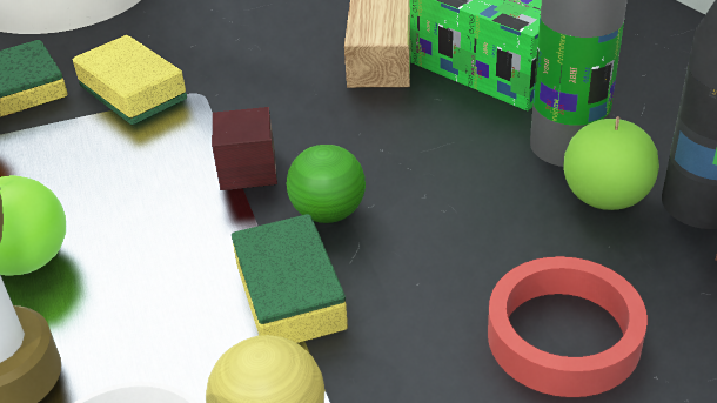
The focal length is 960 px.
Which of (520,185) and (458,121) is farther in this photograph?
(458,121)

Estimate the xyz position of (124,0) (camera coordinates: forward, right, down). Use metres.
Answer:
(0.955, -0.230, -0.198)

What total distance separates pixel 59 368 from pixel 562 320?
12.55 inches

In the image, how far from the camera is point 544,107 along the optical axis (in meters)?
0.72

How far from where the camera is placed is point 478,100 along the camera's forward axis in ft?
2.67

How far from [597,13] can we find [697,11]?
311mm

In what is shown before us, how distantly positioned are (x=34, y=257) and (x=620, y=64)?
0.52 meters

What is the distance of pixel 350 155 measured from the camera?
682 mm

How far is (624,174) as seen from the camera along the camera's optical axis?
655 mm

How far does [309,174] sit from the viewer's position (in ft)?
2.19

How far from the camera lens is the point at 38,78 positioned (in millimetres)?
827

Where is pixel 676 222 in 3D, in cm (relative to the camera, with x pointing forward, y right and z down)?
(68.2, 23.0, 1.5)

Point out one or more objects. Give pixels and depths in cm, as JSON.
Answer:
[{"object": "sponge", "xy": [7, 78], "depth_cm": 82.9}]

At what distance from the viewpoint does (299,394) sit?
51.5 centimetres

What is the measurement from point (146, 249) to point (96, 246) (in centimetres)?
3.7

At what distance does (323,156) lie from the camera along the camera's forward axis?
0.67 meters
